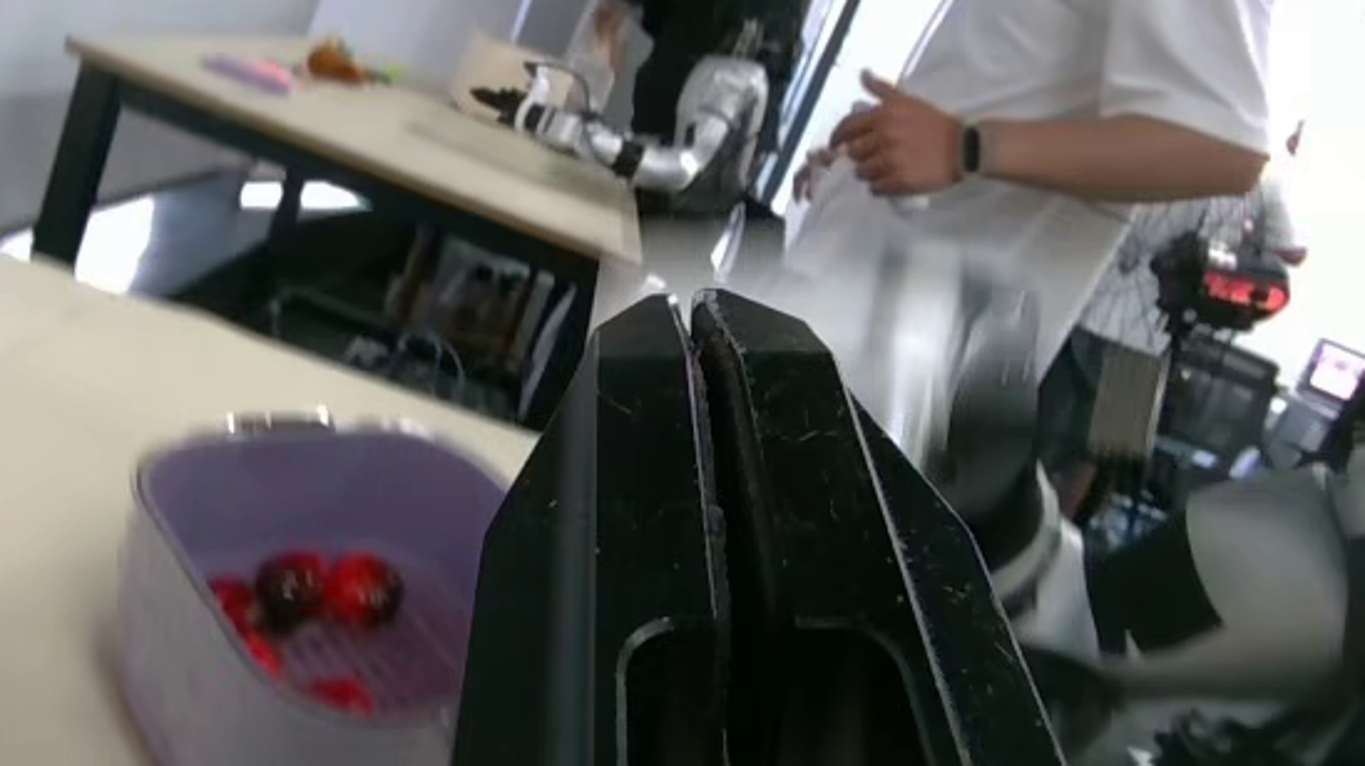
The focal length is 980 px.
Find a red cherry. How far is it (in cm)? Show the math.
Position in the image: (364, 588)
Edge pixels: (326, 575), (398, 603)
Apparent span = sqrt((398 - 326)^2 + (603 - 575)^2) = 77 px
Real span: about 3.1 cm
Depth = focal length * real span / apparent span = 980 * 3.1 / 77 = 39.5 cm
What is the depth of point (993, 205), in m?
0.946
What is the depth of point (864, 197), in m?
1.012
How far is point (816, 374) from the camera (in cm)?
7.4
